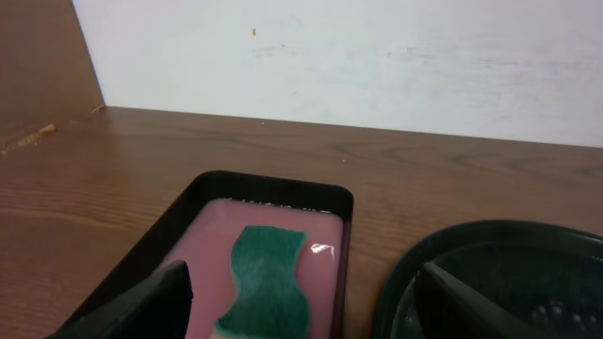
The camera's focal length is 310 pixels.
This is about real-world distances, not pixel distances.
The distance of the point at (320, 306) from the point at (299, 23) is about 45 centimetres.
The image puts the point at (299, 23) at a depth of 52 centimetres.
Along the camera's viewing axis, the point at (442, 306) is 8 centimetres out.
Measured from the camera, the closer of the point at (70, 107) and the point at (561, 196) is the point at (561, 196).
